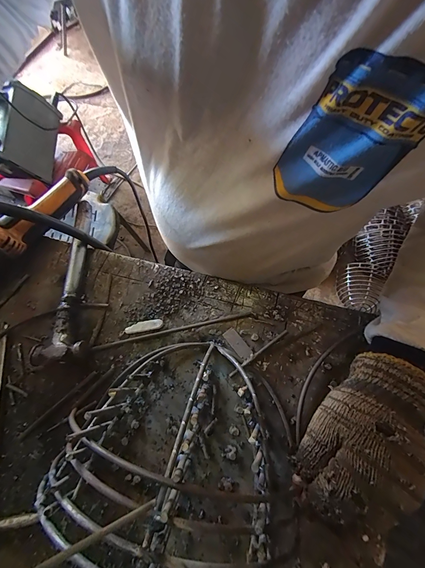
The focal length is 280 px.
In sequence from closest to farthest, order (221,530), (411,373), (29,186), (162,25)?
1. (162,25)
2. (411,373)
3. (221,530)
4. (29,186)

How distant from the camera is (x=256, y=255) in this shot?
0.990 feet

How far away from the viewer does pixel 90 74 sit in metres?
2.053

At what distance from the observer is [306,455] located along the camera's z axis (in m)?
0.249

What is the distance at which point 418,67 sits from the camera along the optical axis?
0.132m

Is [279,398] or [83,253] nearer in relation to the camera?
[279,398]

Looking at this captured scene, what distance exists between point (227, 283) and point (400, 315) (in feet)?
0.631

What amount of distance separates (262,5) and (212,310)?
279mm

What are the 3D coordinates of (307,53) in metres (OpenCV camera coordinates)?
(0.051, -0.123, 0.148)

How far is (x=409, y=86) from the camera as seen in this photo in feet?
0.448

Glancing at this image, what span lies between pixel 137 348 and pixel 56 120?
142.7cm

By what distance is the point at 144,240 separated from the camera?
4.704ft

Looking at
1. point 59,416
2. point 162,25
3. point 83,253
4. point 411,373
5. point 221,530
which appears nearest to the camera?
point 162,25

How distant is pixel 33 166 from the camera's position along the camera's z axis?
121.1 centimetres

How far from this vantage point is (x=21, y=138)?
110.7 cm

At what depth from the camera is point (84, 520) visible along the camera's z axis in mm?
193

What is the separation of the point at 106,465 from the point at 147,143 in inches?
13.46

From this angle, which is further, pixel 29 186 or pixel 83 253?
pixel 29 186

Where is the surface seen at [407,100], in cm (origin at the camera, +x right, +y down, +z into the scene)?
(9.8, -9.2, 13.9)

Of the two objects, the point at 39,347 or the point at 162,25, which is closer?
the point at 162,25

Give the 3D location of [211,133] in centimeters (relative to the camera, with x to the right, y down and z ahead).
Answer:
(0.0, -12.3, 22.6)

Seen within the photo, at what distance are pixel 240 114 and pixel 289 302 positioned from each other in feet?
0.732

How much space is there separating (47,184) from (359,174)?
147.9 cm
